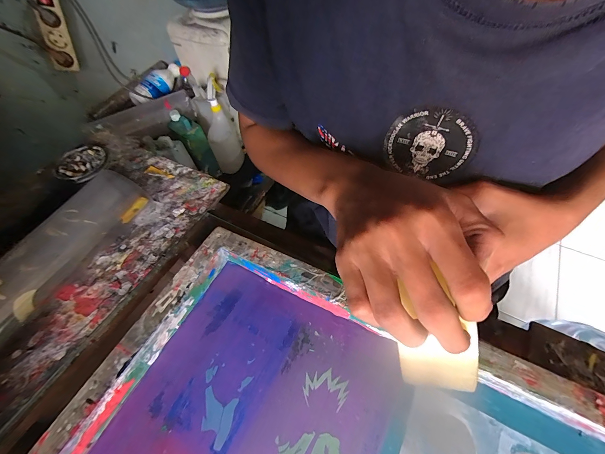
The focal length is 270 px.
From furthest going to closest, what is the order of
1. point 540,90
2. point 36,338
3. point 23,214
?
point 23,214 → point 36,338 → point 540,90

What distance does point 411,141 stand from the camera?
0.722ft

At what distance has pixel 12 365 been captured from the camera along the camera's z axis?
0.35m

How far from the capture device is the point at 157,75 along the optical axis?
0.91 m

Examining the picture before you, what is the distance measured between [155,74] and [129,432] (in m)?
1.03

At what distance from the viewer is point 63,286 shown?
1.294 ft

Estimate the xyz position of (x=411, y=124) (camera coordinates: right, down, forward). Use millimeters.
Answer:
(85, -80, 210)

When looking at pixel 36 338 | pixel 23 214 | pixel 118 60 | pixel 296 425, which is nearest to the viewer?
pixel 296 425

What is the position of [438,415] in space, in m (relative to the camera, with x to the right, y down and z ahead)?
(0.145, 0.201, 0.286)

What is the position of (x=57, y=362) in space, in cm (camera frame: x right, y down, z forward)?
(-31.2, 17.3, 34.3)

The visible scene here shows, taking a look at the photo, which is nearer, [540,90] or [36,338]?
[540,90]

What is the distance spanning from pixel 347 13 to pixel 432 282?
0.599 feet

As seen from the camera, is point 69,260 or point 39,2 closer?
point 69,260

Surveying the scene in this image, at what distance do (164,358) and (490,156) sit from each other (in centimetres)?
40.7

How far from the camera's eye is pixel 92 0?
76.5cm

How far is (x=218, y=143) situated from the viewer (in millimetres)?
838

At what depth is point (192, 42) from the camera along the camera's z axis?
844 millimetres

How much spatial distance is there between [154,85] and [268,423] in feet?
3.35

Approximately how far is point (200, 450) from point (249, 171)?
99.5 centimetres

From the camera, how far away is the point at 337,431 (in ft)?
0.93

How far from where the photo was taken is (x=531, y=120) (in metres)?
0.18

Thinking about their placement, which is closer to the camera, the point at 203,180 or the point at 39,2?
the point at 203,180

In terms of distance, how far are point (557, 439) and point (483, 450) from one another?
0.08 m
